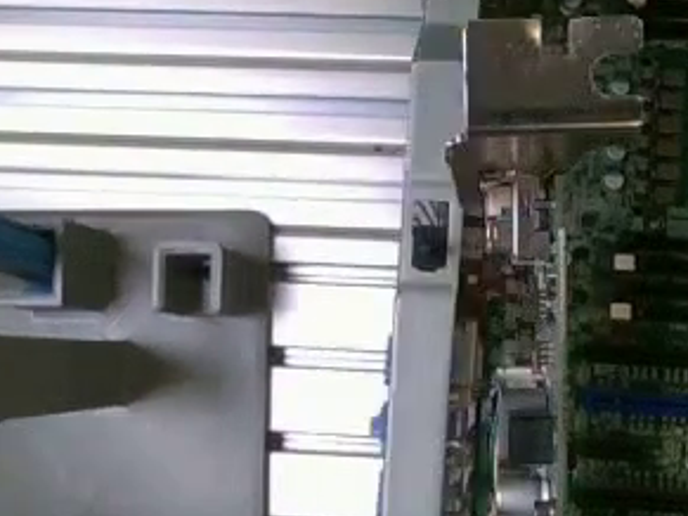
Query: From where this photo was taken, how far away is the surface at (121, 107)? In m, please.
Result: 0.459 m
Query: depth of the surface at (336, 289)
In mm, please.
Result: 432 mm
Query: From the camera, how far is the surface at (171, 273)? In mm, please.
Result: 407 mm
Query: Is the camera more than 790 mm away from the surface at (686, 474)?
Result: no
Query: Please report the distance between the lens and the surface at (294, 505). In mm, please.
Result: 423 mm
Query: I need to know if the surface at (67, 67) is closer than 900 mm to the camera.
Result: yes
